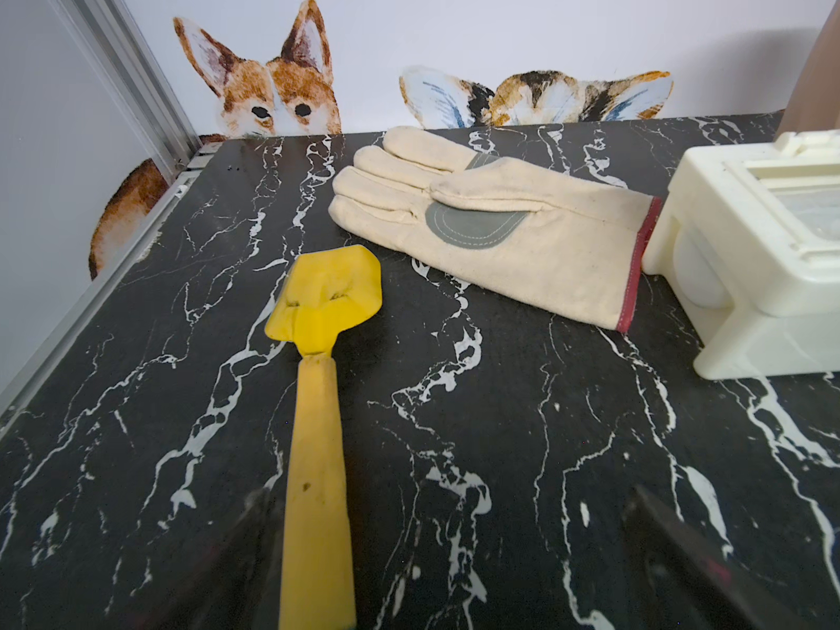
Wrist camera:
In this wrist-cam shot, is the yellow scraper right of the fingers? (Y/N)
N.
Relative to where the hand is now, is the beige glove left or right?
right
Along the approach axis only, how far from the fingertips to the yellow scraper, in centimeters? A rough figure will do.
5
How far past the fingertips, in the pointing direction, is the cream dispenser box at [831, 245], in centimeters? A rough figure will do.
7
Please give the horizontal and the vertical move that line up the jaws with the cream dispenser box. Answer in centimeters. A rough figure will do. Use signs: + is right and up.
[+14, +5]
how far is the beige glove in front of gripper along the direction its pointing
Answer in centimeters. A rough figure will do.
19
